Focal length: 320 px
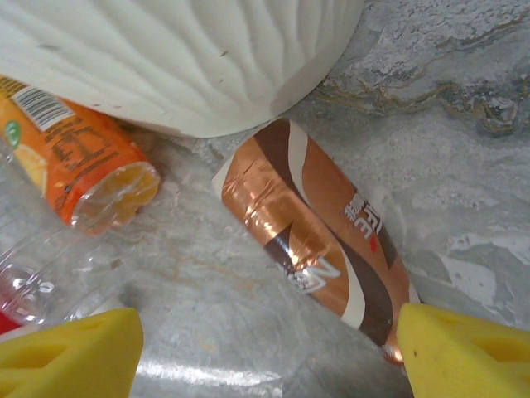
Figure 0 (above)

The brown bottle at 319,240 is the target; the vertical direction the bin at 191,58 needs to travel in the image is down.
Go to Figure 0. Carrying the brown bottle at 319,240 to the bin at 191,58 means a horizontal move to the left in the frame.
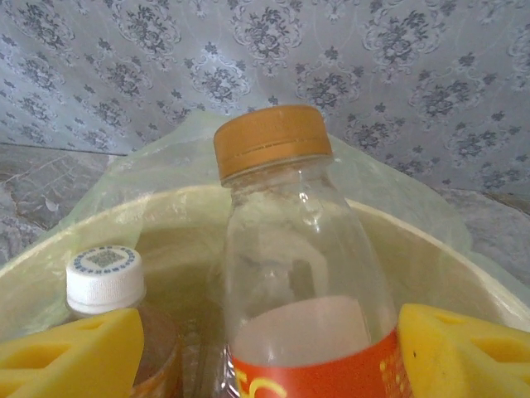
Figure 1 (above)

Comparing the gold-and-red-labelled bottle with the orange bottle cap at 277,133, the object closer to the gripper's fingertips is the gold-and-red-labelled bottle.
